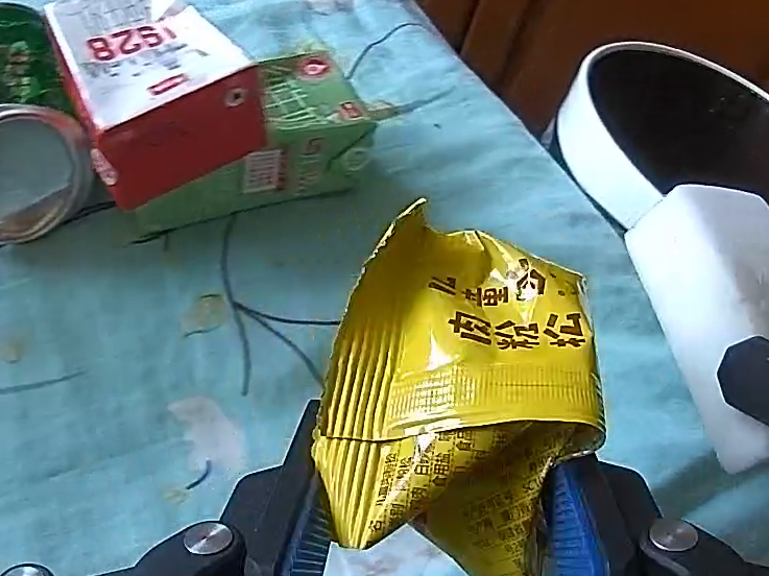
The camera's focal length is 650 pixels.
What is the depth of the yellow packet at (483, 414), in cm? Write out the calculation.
Real size ≈ 4.5 cm
Edges: (332, 358), (583, 452)
Size in pixels = √((583 - 332)² + (452 - 358)²) = 268 px
Distance from the camera = focal length · real size / size in pixels = 650 · 4.5 / 268 = 10.9 cm
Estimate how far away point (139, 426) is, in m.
0.161
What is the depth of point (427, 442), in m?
0.096
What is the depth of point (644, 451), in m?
0.196
